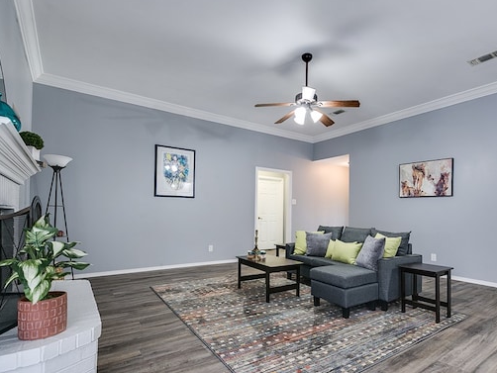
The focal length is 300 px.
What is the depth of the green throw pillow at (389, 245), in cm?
350.0
